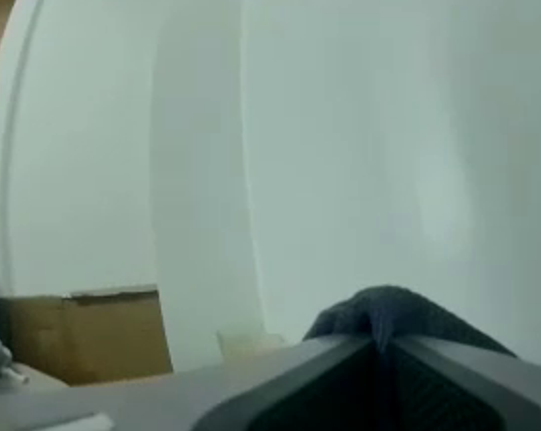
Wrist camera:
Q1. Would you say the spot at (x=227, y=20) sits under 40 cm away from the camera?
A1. No

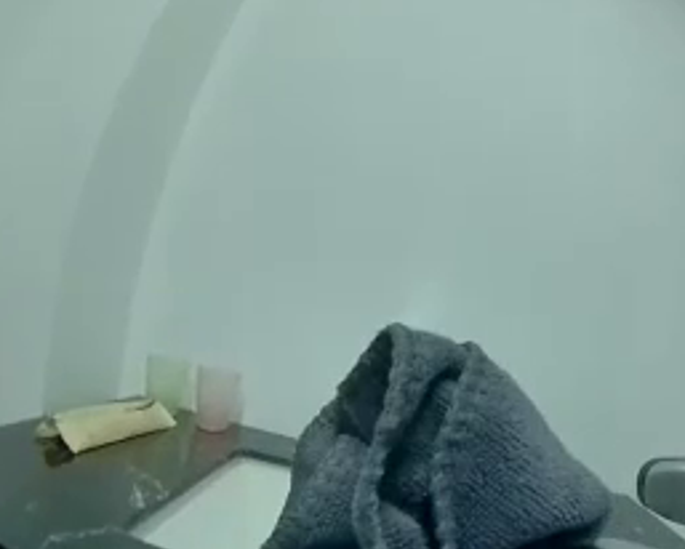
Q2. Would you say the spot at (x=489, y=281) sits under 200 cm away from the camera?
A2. Yes

